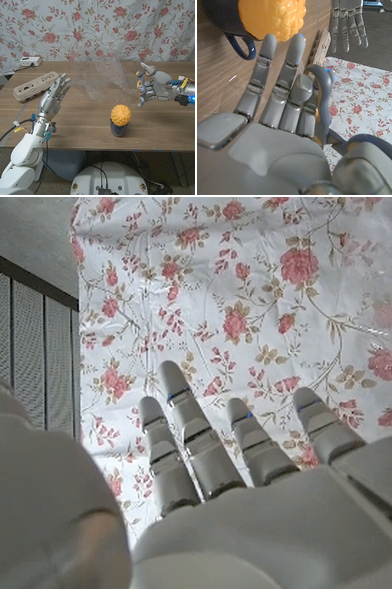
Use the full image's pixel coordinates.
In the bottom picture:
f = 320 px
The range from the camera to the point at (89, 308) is 1017 mm.
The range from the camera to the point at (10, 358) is 1536 mm.
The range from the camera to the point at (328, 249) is 741 mm.
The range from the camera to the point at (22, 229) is 1418 mm.
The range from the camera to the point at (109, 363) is 942 mm.
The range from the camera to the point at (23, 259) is 1600 mm.
